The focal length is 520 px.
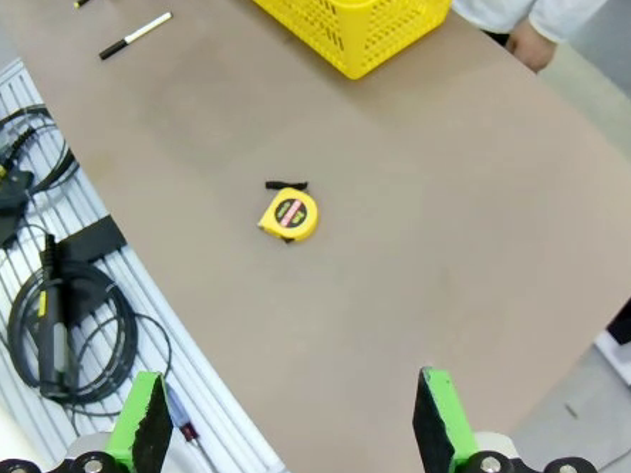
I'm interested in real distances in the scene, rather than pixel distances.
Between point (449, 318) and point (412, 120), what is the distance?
0.869 ft

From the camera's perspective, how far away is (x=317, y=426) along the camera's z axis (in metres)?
0.542

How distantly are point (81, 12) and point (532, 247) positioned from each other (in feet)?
3.000

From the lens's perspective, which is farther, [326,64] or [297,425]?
[326,64]

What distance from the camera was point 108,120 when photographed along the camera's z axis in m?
0.765

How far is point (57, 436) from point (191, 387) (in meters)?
0.247

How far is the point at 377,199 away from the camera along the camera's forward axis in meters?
0.630

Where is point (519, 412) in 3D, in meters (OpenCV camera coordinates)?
(0.220, 0.187, 0.506)

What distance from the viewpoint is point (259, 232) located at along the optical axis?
25.35 inches

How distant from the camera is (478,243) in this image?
585 mm

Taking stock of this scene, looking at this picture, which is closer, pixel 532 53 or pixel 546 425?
pixel 532 53

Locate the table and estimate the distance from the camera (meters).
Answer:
(472, 247), 0.585 meters

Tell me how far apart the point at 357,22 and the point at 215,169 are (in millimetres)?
273

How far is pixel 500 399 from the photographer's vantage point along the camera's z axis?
0.516 meters

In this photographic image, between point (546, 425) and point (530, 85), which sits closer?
point (530, 85)

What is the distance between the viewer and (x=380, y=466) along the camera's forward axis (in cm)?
51.4

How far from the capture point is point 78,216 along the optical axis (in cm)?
87.0

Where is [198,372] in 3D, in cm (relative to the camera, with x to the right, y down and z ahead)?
(-17.3, 20.4, 74.0)
